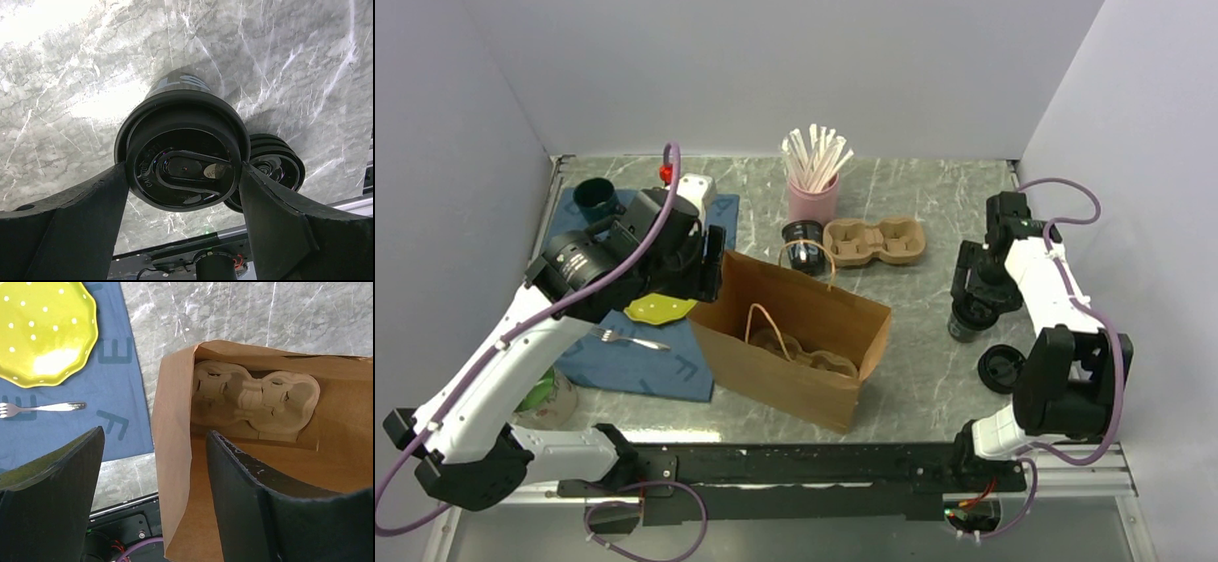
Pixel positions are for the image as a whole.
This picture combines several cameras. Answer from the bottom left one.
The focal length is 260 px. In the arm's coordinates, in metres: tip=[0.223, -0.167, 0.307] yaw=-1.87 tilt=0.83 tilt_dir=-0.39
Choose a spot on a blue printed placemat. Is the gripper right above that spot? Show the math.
Blue printed placemat: pixel (119, 374)
Going straight down, the gripper lands at: (144, 402)
Error right in the picture: about -0.040 m
Error up in the picture: about 0.046 m
Picture right, in the arm's axes = (cos(yaw), sin(yaw)) = (cos(-1.87), sin(-1.87)) = (-0.295, -0.956)
Picture up, in the arm's axes = (-sin(yaw), cos(yaw)) = (0.956, -0.295)
Move = error right * picture right + error up * picture up = -0.040 * (-0.295, -0.956) + 0.046 * (0.956, -0.295) = (0.056, 0.025) m
Goal = tip + move = (0.223, -0.167) + (0.056, 0.025) = (0.279, -0.142) m
Distance to move = sqrt(0.056^2 + 0.025^2) = 0.061 m
Lined up (within 0.02 m)? 0.061 >= 0.02, so no
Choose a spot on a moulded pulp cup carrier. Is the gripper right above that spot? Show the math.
Moulded pulp cup carrier: pixel (256, 397)
Going straight down, the gripper lands at: (144, 402)
Error right in the picture: about 0.174 m
Error up in the picture: about 0.012 m
Picture right, in the arm's axes = (cos(yaw), sin(yaw)) = (cos(-1.87), sin(-1.87)) = (-0.295, -0.956)
Picture up, in the arm's axes = (-sin(yaw), cos(yaw)) = (0.956, -0.295)
Move = error right * picture right + error up * picture up = 0.174 * (-0.295, -0.956) + 0.012 * (0.956, -0.295) = (-0.040, -0.170) m
Goal = tip + move = (0.223, -0.167) + (-0.040, -0.170) = (0.183, -0.337) m
Distance to move = sqrt((-0.040)^2 + (-0.170)^2) = 0.175 m
Lined up (within 0.02 m)? 0.175 >= 0.02, so no
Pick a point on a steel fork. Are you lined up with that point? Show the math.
Steel fork: pixel (32, 408)
Going straight down, the gripper lands at: (144, 402)
Error right in the picture: about -0.182 m
Error up in the picture: about -0.011 m
Picture right, in the arm's axes = (cos(yaw), sin(yaw)) = (cos(-1.87), sin(-1.87)) = (-0.295, -0.956)
Picture up, in the arm's axes = (-sin(yaw), cos(yaw)) = (0.956, -0.295)
Move = error right * picture right + error up * picture up = -0.182 * (-0.295, -0.956) + (-0.011) * (0.956, -0.295) = (0.043, 0.177) m
Goal = tip + move = (0.223, -0.167) + (0.043, 0.177) = (0.266, 0.010) m
Distance to move = sqrt(0.043^2 + 0.177^2) = 0.182 m
Lined up (within 0.02 m)? 0.182 >= 0.02, so no
